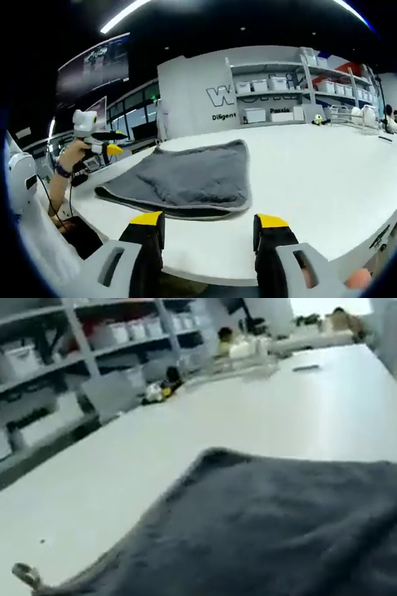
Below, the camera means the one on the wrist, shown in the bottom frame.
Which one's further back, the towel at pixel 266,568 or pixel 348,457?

pixel 348,457

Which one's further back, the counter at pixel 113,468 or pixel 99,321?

pixel 99,321

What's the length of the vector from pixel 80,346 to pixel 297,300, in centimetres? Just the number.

474.7

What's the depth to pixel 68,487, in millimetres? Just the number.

628

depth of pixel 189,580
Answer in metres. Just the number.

0.245

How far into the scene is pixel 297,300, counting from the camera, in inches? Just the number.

201.9

